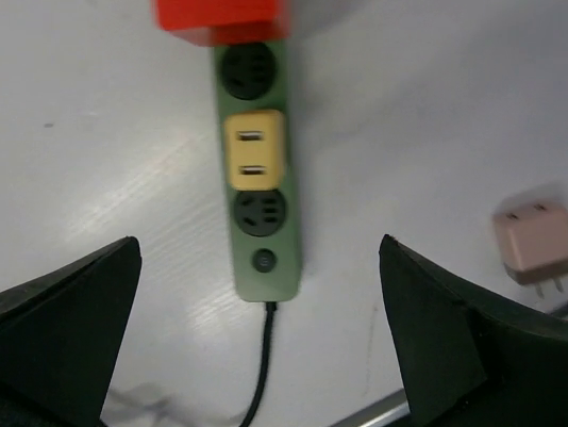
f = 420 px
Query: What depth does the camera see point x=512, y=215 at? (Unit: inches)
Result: It's roughly 11.3 in from the lens.
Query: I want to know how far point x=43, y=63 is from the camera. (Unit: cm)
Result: That's 29.6 cm.
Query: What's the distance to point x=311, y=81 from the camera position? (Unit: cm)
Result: Looks like 28.4 cm.
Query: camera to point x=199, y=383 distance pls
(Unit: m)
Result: Close to 0.350 m.
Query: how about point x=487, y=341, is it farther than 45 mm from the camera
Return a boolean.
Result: true
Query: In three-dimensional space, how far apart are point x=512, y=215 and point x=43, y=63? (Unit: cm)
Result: Just about 35.1 cm.
